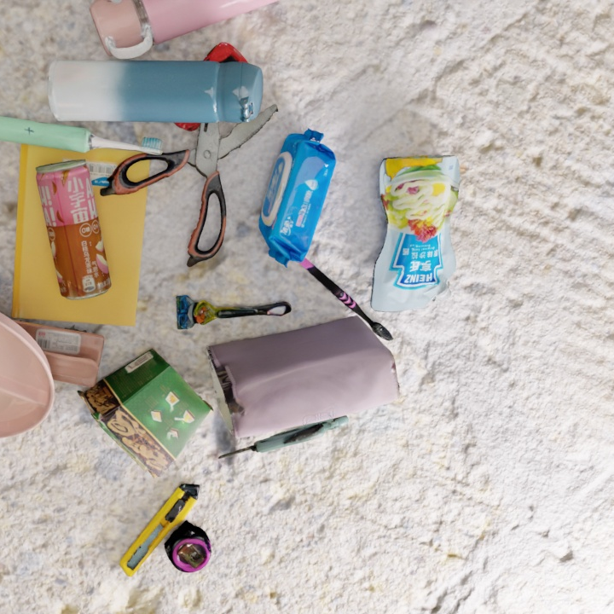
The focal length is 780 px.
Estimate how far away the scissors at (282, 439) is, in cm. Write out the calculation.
Opposite edges: (218, 458), (347, 419)
Actual span across the line of sight ≈ 16.2 cm
Apparent span = sqrt((347 - 218)^2 + (458 - 419)^2) = 135 px
Depth = focal length * actual span / apparent span = 780 * 16.2 / 135 = 93.6 cm
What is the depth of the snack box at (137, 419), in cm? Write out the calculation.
Opposite edges: (79, 391), (161, 473)
Actual span across the line of sight ≈ 13.7 cm
Apparent span = sqrt((161 - 79)^2 + (473 - 391)^2) = 116 px
Depth = focal length * actual span / apparent span = 780 * 13.7 / 116 = 92.1 cm
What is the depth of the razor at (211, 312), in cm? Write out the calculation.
Opposite edges: (176, 310), (291, 310)
Actual span across the line of sight ≈ 14.0 cm
Apparent span = 291 - 176 = 115 px
Depth = focal length * actual span / apparent span = 780 * 14.0 / 115 = 95.0 cm
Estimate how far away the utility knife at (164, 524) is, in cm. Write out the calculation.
Opposite edges: (196, 485), (124, 572)
Actual span across the line of sight ≈ 14.5 cm
Apparent span = sqrt((196 - 124)^2 + (572 - 485)^2) = 113 px
Depth = focal length * actual span / apparent span = 780 * 14.5 / 113 = 100.1 cm
